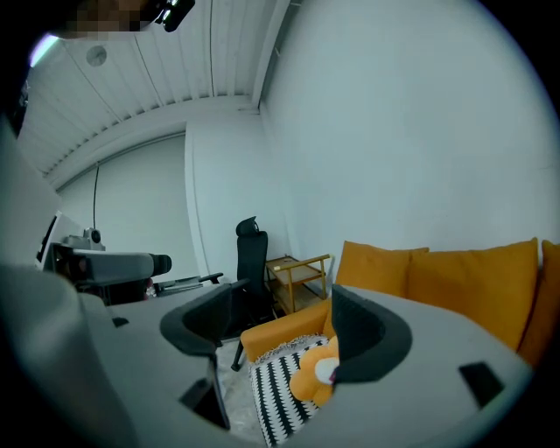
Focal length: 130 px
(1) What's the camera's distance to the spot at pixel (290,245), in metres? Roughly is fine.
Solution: 1.38 m
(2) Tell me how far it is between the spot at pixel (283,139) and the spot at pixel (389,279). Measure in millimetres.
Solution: 1375 mm
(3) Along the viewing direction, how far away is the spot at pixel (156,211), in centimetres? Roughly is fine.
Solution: 126 cm
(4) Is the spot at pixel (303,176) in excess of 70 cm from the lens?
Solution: yes
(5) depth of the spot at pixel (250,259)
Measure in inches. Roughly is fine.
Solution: 44 in
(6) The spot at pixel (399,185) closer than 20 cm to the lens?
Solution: no
